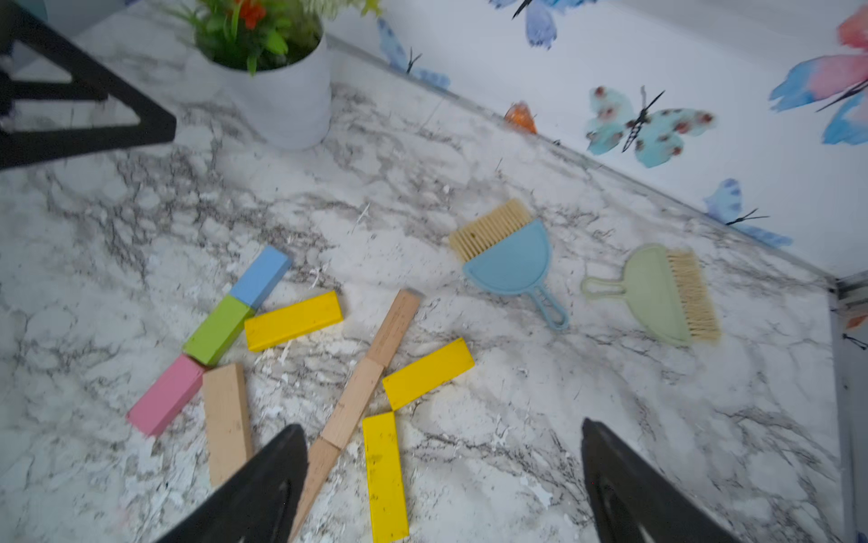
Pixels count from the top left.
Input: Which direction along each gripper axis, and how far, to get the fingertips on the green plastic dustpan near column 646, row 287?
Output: 256 mm to the right, 98 mm down, 265 mm forward
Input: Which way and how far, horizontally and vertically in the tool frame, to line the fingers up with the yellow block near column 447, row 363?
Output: 10 mm to the right, 129 mm down
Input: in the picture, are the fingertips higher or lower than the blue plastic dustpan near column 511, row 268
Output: Lower
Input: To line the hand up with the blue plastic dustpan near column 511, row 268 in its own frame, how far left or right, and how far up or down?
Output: 87 mm to the right, 74 mm down
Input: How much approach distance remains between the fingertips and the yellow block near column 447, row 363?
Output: About 175 mm
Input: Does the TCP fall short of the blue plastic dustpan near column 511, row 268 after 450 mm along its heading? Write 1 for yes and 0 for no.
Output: 0
